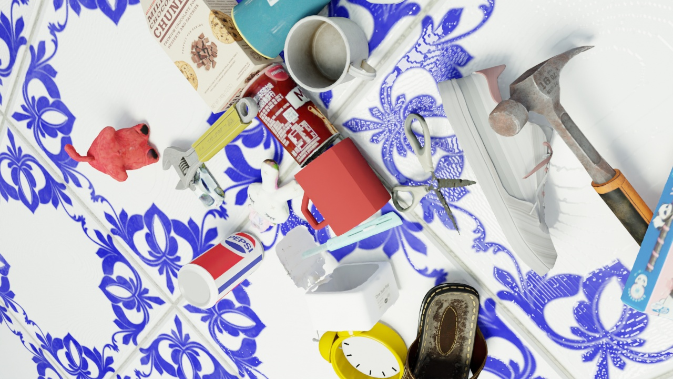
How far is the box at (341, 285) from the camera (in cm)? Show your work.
Edge pixels: (284, 269), (393, 269)
Physical size ~ 14.9 cm
Apparent size = 393 - 284 = 109 px
Focal length ~ 480 px
Distance from the camera = focal length * physical size / apparent size = 480 * 14.9 / 109 = 65.6 cm
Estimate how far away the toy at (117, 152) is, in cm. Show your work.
Edge pixels: (73, 159), (148, 126)
Physical size ~ 13.1 cm
Apparent size = sqrt((148 - 73)**2 + (159 - 126)**2) = 82 px
Distance from the camera = focal length * physical size / apparent size = 480 * 13.1 / 82 = 76.7 cm
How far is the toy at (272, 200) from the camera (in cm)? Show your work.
Edge pixels: (295, 180), (256, 229)
Physical size ~ 9.2 cm
Apparent size = sqrt((295 - 256)**2 + (229 - 180)**2) = 63 px
Distance from the camera = focal length * physical size / apparent size = 480 * 9.2 / 63 = 70.1 cm
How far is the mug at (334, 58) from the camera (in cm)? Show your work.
Edge pixels: (283, 53), (368, 53)
Physical size ~ 10.1 cm
Apparent size = 368 - 283 = 85 px
Distance from the camera = focal length * physical size / apparent size = 480 * 10.1 / 85 = 57.0 cm
